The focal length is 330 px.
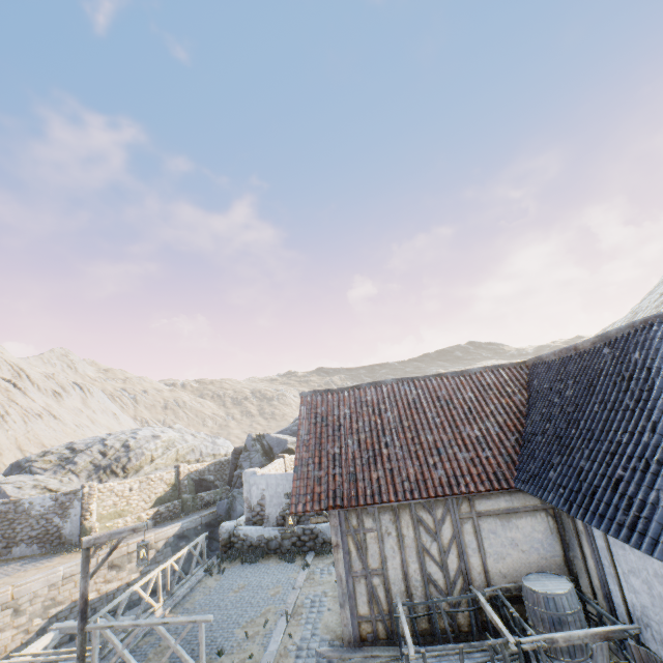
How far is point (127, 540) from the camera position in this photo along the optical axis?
18.4m

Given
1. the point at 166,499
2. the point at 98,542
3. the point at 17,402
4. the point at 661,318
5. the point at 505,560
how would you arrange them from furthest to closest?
the point at 17,402 > the point at 166,499 > the point at 98,542 > the point at 505,560 > the point at 661,318

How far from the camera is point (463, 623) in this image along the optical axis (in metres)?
7.31

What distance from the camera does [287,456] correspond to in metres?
21.2

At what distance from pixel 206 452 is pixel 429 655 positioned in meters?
30.0

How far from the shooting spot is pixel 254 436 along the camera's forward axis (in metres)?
27.0

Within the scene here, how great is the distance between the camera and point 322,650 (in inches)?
292

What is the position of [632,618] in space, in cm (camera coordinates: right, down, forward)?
(526, 502, 579)

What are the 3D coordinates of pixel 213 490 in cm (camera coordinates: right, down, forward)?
(-901, 1218, 2539)

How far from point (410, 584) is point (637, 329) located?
7274 millimetres

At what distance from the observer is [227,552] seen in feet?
45.1

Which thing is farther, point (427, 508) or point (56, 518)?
point (56, 518)

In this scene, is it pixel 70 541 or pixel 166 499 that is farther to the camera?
pixel 166 499

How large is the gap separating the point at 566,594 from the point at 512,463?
256 cm

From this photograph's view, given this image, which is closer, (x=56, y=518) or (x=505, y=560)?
(x=505, y=560)

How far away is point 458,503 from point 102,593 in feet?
60.5

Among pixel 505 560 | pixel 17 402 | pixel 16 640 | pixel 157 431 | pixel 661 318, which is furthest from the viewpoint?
pixel 17 402

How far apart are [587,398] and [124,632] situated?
12950 mm

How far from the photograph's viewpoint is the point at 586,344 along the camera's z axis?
806 cm

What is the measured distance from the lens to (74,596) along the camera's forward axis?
15164 millimetres

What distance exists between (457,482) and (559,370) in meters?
4.06

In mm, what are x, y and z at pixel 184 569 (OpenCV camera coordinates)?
(-8692, 14097, 19656)

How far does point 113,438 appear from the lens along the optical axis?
31.1 m
